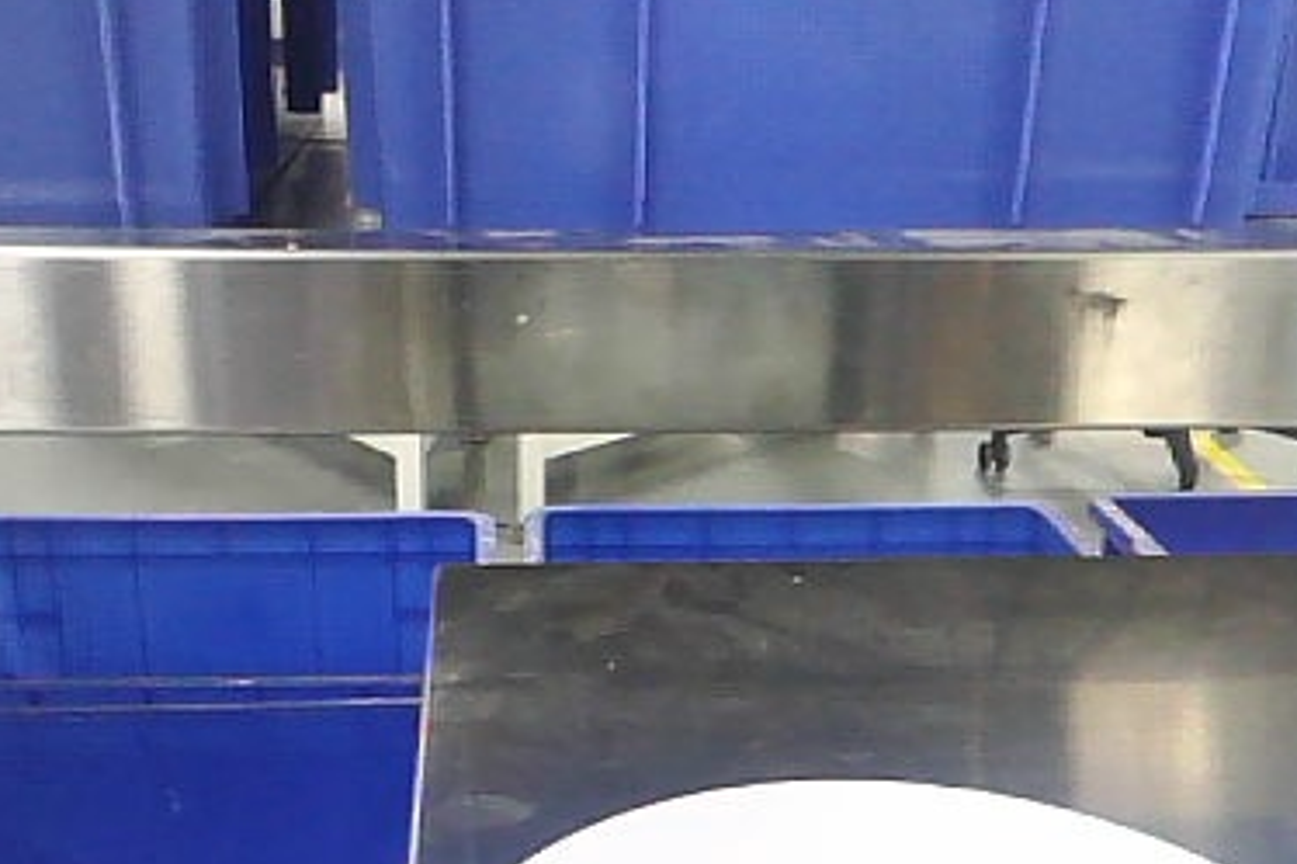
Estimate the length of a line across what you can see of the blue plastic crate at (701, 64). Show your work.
Actual span ~ 30.0 cm
Opposite edges: (348, 64), (1277, 64)
Apparent span = 1277 - 348 = 929 px
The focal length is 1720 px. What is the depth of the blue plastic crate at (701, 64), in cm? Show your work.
Depth = focal length * actual span / apparent span = 1720 * 30.0 / 929 = 55.5 cm
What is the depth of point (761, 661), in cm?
51.7
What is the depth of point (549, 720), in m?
0.48
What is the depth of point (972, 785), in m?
0.45
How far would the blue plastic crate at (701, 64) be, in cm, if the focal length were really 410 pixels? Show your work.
Depth = focal length * actual span / apparent span = 410 * 30.0 / 929 = 13.2 cm
